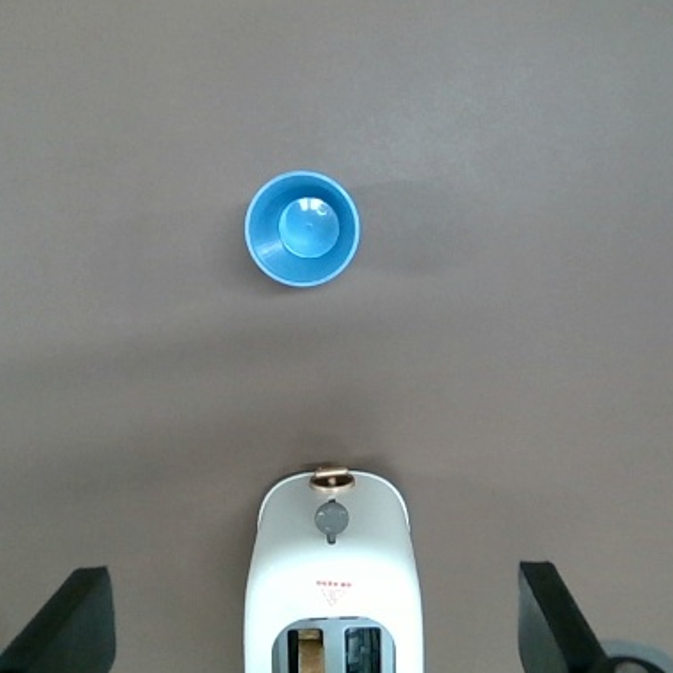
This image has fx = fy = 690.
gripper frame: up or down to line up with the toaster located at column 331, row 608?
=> down
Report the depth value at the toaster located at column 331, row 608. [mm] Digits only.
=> 478
